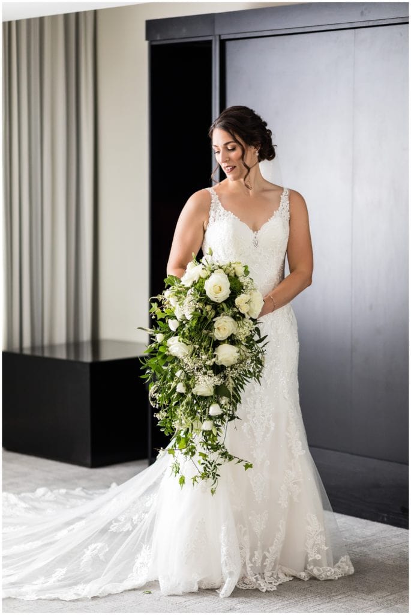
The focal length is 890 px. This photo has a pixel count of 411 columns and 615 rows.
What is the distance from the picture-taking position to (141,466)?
5648 millimetres

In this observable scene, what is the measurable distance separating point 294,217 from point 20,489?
7.72ft

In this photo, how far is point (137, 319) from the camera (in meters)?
6.48

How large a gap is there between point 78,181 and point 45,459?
2089 mm

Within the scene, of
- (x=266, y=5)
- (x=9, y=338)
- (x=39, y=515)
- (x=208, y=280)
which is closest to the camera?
(x=208, y=280)

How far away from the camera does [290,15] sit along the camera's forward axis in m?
4.66

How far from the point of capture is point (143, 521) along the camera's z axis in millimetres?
3736

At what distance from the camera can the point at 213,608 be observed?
325cm

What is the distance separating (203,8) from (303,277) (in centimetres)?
267

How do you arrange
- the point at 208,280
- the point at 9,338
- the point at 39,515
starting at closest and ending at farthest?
the point at 208,280
the point at 39,515
the point at 9,338

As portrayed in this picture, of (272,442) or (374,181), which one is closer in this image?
(272,442)

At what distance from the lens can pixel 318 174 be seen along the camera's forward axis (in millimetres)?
4688

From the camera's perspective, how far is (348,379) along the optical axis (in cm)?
462

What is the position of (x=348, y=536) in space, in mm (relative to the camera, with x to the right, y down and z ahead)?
(681, 1089, 4254)

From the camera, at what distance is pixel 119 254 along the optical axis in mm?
6562

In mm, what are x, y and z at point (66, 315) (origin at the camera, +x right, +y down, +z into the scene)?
(-1021, 59, 6539)

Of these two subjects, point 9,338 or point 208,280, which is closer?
point 208,280

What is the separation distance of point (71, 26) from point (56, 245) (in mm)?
1567

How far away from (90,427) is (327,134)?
2.29 meters

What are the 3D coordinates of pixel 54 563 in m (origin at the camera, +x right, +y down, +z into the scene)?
(-0.62, 1.06, 3.69)

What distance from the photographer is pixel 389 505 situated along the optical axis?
4.46 m

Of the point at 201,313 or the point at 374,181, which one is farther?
the point at 374,181

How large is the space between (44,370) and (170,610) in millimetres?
2742
